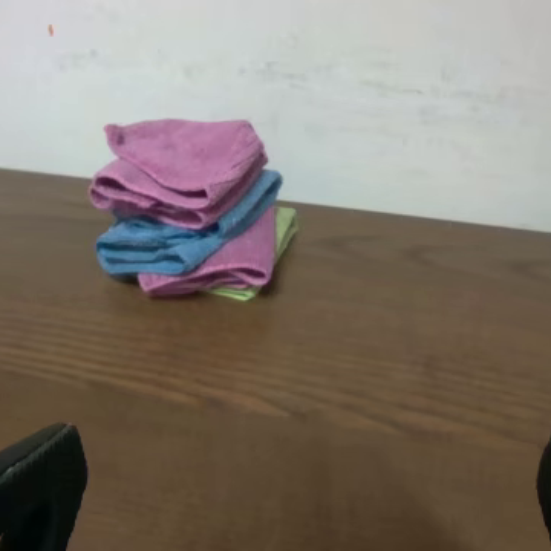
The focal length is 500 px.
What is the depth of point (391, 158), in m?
0.616
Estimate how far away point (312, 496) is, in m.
0.276
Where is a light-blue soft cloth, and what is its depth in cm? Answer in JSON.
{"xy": [146, 245], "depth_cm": 40.5}
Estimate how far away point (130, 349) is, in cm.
37.2
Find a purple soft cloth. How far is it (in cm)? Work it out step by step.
Pixel: (184, 170)
Edge pixels: (99, 172), (258, 176)
Size in the image = √((258 - 99)² + (176 - 172)²) = 159 px
Real size ≈ 13.3 cm
Depth = focal length × real size / size in the image = 500 × 13.3 / 159 = 41.8 cm
